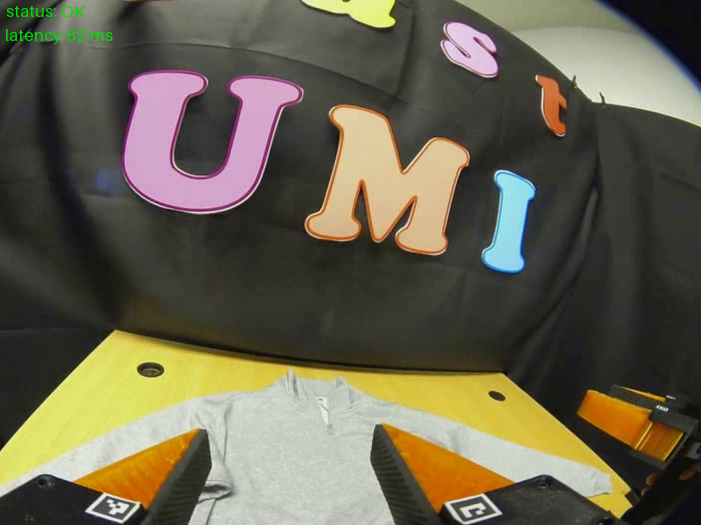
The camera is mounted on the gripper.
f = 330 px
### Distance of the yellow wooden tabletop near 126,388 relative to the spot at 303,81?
28.0 inches

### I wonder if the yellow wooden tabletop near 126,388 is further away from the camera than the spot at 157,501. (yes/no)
Yes

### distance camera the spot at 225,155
19.9 inches

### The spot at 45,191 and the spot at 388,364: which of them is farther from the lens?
The spot at 388,364

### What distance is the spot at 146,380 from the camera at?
17.7 inches

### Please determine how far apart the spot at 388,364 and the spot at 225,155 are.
24.2 inches

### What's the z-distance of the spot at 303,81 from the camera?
19.9 inches

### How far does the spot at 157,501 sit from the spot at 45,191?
26.4 inches

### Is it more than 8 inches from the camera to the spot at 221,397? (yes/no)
Yes

